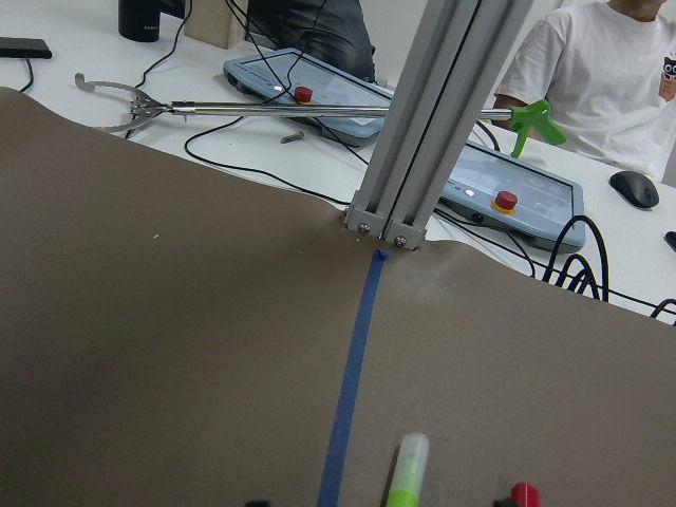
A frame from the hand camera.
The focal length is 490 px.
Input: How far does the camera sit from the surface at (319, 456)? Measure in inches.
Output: roughly 10.2 inches
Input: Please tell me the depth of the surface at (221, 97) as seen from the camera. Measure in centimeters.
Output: roughly 79.9 centimeters
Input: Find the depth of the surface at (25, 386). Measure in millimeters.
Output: roughly 245 millimeters
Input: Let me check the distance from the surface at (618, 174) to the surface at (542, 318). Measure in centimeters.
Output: roughly 71.5 centimeters
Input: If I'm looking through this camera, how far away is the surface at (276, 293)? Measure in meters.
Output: roughly 0.343 meters
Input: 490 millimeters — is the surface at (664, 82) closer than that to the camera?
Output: no
